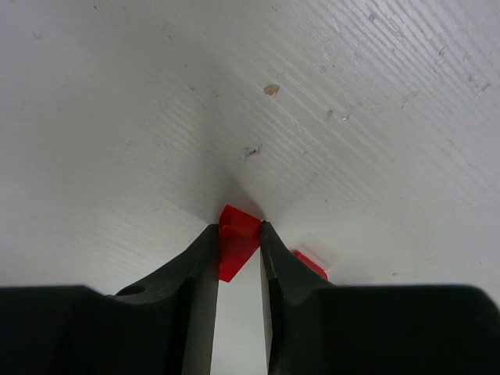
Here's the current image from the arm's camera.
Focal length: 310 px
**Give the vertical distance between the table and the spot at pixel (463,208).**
It's 0.000 m up.

